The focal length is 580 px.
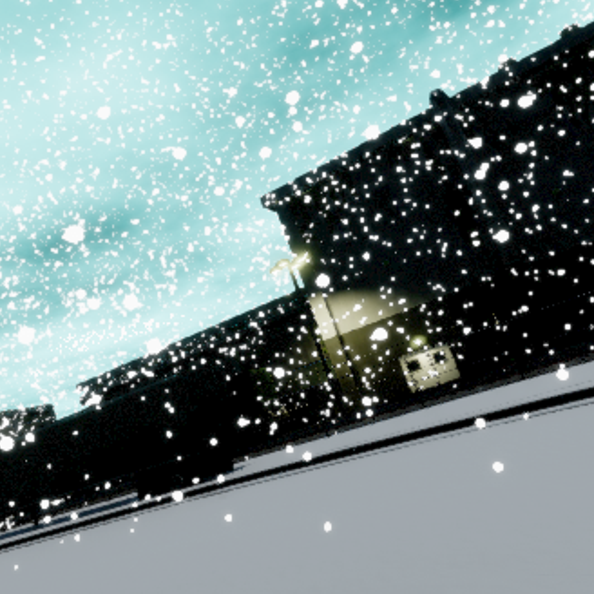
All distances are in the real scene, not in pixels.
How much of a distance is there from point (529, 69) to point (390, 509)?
32784 millimetres

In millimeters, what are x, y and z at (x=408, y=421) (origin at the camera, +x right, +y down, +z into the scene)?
(3103, 3619, 17750)

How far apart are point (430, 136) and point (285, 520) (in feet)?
103

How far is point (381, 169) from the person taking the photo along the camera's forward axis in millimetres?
38071

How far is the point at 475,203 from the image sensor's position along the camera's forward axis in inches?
1414

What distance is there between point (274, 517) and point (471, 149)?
96.2ft

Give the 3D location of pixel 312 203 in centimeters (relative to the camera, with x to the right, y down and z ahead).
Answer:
(77, -635, 3970)

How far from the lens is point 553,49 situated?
3377 cm

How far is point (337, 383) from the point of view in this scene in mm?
38125

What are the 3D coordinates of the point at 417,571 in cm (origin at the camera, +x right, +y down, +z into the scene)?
(94, 225, 503)

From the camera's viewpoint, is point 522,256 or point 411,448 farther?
point 522,256

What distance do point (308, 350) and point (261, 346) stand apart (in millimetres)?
3622

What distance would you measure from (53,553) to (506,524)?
13.2m

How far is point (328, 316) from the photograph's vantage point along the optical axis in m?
38.4

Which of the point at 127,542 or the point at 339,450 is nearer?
the point at 127,542

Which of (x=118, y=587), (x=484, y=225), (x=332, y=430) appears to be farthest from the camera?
(x=484, y=225)

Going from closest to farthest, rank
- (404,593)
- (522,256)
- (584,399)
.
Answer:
1. (404,593)
2. (584,399)
3. (522,256)

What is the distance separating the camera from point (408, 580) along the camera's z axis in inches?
193

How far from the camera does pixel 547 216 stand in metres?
34.5

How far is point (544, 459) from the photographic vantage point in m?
8.04

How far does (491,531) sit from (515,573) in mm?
1169

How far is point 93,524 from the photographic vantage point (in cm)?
1883

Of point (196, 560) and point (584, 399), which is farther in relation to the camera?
point (584, 399)
